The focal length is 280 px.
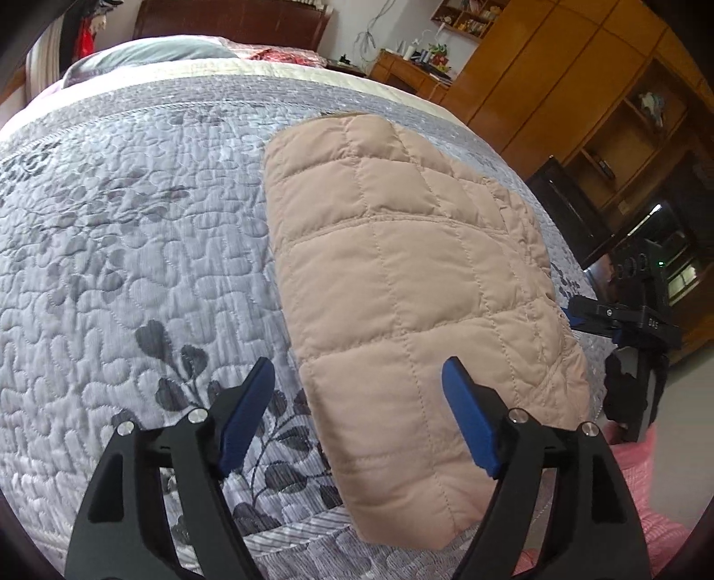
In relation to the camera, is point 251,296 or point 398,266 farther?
point 251,296

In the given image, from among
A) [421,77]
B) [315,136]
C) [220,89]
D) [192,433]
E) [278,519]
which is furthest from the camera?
[421,77]

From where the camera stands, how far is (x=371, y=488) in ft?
0.345

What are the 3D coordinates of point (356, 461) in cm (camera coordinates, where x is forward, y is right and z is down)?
(11.2, -0.1, 8.0)

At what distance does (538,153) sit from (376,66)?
2.016 meters

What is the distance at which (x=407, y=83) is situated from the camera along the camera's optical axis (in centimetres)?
194.2

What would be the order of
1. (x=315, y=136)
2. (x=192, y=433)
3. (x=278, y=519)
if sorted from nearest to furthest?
(x=192, y=433), (x=278, y=519), (x=315, y=136)

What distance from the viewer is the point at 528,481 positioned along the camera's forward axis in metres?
0.045

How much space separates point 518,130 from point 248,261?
6.065ft

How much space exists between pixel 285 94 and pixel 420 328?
1.486 feet

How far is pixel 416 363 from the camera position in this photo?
12.5 centimetres

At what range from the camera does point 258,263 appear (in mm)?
189

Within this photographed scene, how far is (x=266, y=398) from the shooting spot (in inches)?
4.03

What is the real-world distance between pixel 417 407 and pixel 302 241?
10.8cm

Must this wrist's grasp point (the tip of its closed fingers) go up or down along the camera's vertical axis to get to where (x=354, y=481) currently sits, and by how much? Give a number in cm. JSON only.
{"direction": "down", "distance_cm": 5.6}

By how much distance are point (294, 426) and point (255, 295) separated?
3.50 inches

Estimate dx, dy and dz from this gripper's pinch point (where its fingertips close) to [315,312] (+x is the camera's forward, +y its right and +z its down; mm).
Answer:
(9, -22, -25)

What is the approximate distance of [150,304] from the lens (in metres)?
0.139

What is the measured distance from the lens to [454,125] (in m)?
0.635

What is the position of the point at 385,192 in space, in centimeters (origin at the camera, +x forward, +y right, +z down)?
(15.8, 1.6, -6.1)

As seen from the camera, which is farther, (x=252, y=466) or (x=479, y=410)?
(x=252, y=466)

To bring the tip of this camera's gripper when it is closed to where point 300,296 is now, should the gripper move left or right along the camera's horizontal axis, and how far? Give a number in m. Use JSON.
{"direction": "left", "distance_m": 0.031}

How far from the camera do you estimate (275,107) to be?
32.9 cm

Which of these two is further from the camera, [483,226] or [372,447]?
[483,226]

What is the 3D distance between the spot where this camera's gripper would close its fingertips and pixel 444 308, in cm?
5.3

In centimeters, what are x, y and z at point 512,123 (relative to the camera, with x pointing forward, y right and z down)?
(129.9, 98.8, -109.3)

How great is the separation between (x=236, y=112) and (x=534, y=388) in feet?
1.444
